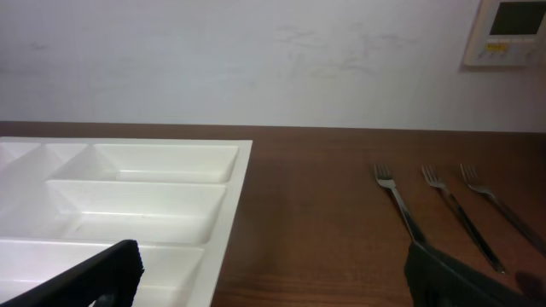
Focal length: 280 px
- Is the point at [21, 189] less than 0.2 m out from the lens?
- no
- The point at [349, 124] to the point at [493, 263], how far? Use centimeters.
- 37.4 cm
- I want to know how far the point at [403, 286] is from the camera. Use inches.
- 10.7 in
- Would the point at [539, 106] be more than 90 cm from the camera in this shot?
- no
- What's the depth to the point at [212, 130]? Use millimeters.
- 607 mm
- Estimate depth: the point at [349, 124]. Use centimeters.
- 61.6 cm
